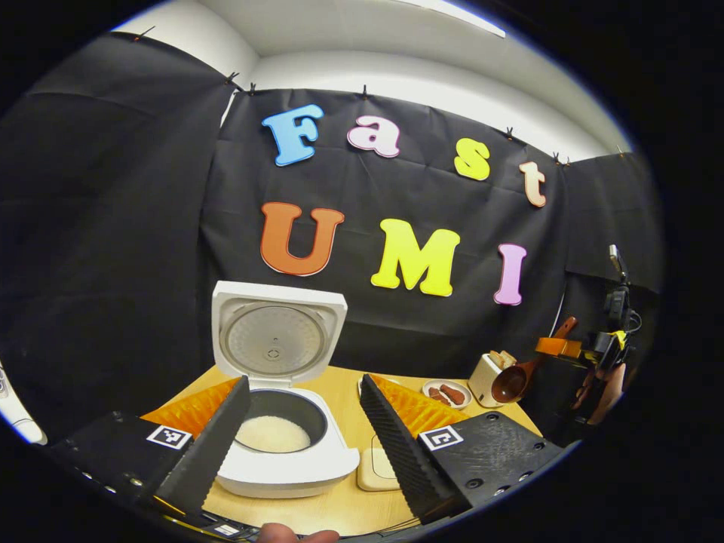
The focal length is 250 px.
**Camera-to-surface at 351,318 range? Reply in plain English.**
Its depth is about 34.5 in.

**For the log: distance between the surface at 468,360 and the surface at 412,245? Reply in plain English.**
Roughly 23.8 in in a straight line.

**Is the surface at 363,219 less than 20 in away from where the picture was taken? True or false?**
False.

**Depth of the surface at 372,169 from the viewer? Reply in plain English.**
Estimated at 33.6 in.

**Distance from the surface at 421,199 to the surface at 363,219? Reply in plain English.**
Around 9.8 in, point to point.

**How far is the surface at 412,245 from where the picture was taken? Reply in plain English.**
It's about 34.5 in away.

